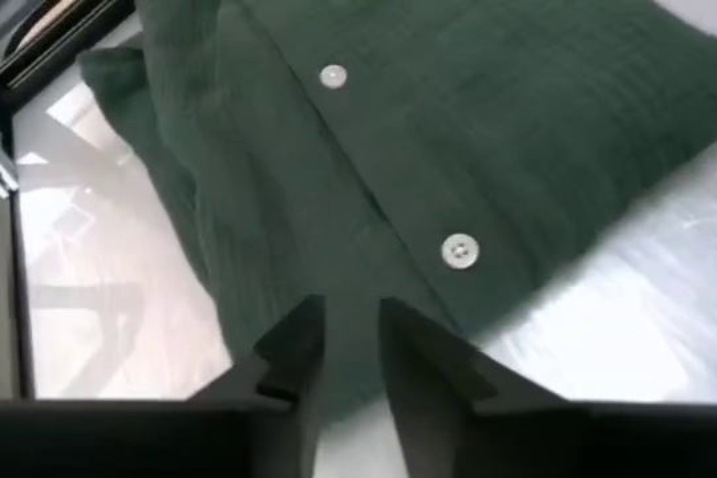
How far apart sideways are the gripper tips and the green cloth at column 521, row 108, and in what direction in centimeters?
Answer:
8.0 cm right
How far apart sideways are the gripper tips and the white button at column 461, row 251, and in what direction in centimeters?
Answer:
4.8 cm right
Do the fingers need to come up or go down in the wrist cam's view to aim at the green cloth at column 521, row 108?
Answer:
up
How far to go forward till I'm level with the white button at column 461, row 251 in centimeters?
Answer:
~5.9 cm
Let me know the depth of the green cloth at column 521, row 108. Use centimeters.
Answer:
~18.3 cm
